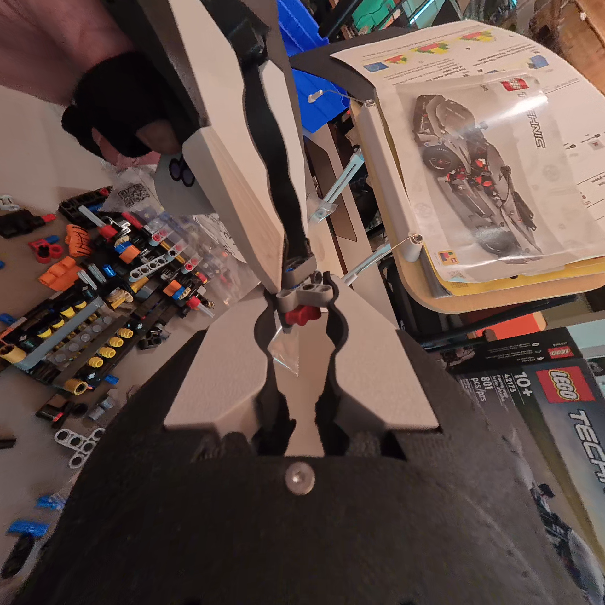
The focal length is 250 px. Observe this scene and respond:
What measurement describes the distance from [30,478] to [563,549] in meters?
0.532

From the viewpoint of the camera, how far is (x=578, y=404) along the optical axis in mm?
296

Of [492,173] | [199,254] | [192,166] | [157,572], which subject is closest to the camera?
[157,572]

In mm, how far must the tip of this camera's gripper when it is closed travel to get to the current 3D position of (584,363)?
364

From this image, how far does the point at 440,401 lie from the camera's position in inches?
2.70

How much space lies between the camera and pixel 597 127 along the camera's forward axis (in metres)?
0.331

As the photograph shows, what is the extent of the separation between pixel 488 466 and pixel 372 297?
20.33 inches

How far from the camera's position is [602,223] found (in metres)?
0.286

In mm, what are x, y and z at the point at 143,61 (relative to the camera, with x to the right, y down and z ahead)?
(-51, -78, 82)

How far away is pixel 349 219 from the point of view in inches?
23.80

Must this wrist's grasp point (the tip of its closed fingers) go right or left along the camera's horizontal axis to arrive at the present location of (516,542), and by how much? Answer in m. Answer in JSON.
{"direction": "right", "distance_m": 0.037}

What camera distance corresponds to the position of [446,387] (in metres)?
0.073

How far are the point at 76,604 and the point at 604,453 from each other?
46.1 cm

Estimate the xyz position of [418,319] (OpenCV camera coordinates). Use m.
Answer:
(0.576, 0.085, 1.255)

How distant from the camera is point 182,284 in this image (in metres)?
0.223

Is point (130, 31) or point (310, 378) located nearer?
point (130, 31)

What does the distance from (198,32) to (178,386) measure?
0.360ft

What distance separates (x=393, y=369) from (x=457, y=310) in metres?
0.222

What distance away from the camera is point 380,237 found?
93.17 inches

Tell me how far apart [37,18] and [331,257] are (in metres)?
0.414

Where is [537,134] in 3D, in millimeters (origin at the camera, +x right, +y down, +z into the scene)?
(269, -192, 290)

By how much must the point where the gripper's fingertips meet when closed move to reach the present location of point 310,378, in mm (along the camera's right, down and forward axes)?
(10, 116, 182)

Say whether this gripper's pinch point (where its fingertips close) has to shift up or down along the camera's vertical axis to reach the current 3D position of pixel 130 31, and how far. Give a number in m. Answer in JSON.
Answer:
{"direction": "up", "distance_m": 0.059}

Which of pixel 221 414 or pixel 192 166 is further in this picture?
pixel 192 166

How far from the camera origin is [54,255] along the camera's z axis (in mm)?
182

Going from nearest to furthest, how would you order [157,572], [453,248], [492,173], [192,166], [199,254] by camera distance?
1. [157,572]
2. [192,166]
3. [199,254]
4. [453,248]
5. [492,173]

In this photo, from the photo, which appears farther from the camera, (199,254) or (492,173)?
(492,173)
